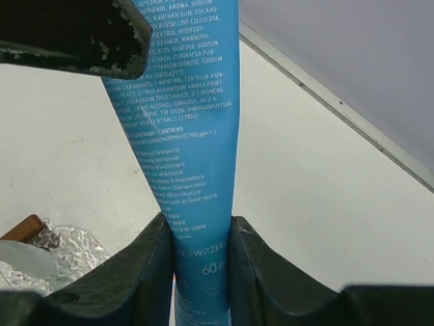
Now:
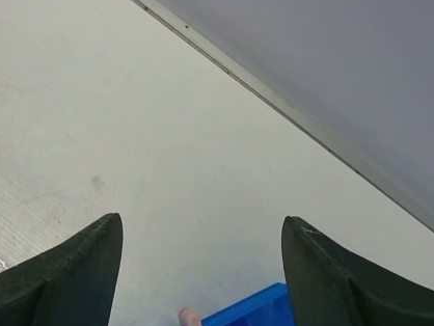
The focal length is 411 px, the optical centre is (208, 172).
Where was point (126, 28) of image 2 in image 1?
[282, 104]
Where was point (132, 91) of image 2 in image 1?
[285, 166]
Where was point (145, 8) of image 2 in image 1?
[301, 84]
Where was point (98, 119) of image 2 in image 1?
[251, 192]
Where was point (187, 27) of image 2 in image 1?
[341, 103]
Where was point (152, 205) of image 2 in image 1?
hidden
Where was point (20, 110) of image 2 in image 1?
hidden
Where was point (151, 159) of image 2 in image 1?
[299, 235]
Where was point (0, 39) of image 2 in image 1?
hidden
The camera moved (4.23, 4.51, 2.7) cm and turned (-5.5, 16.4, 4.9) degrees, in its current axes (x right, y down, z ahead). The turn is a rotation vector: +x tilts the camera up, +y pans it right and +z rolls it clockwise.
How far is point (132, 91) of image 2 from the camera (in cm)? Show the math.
Same point in image 1: (285, 166)
Lens distortion: small
Without the rotation = (285, 166) rotated by (5.5, -16.4, -4.9) degrees = (164, 125)
Parallax in y = 125 - 91 = 34 px
Pixels from centre = 125 - 172 = -47 px
Depth = (focal length * move down - pixels from centre * move ahead) / parallax = (411 * 4.51 - (-47) * 2.7) / 34 = (1853.61 - (-126.9)) / 34 = 1980.51 / 34 = 58.3 cm
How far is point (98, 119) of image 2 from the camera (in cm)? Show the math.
Same point in image 1: (251, 192)
Lens distortion: small
Without the rotation = (251, 192) rotated by (5.5, -16.4, -4.9) degrees = (132, 154)
Parallax in y = 154 - 119 = 35 px
Pixels from centre = 154 - 172 = -18 px
Depth = (focal length * move down - pixels from centre * move ahead) / parallax = (411 * 4.51 - (-18) * 2.7) / 35 = (1853.61 - (-48.6)) / 35 = 1902.21 / 35 = 54.3 cm
